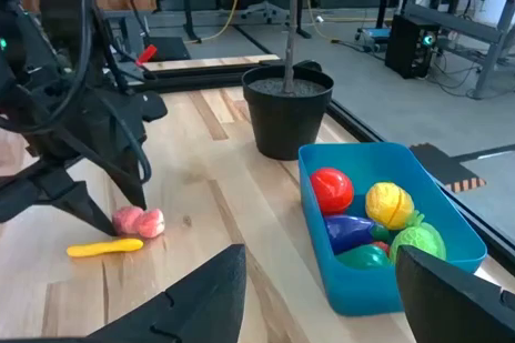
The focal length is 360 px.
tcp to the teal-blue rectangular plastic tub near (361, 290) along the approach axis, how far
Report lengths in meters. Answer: 0.139 meters
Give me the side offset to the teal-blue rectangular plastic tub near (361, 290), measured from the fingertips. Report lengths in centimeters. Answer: right by 3.9 centimeters
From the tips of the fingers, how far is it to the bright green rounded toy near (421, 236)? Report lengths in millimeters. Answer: 231 millimeters
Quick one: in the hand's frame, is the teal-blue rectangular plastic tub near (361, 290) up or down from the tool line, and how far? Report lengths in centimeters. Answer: down by 10.8 centimeters
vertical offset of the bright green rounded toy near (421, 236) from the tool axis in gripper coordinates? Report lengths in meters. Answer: down by 0.087 meters
